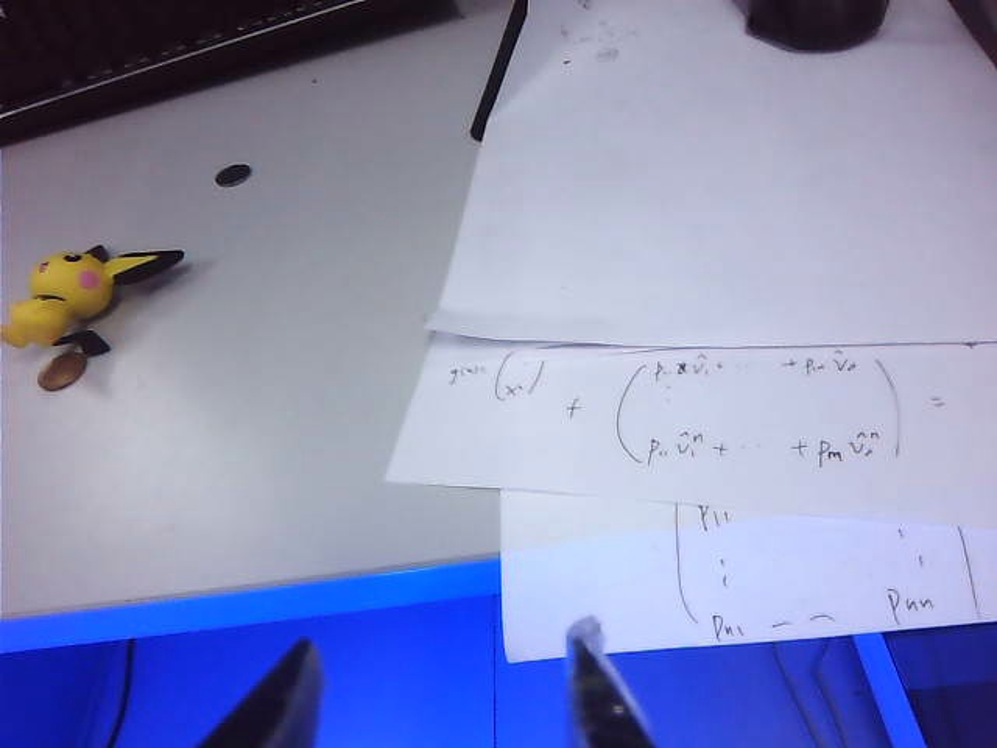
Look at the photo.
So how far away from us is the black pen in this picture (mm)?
403
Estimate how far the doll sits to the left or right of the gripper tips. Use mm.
left 180
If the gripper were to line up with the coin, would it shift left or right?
left
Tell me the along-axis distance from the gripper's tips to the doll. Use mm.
210
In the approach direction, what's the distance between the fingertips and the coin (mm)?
188
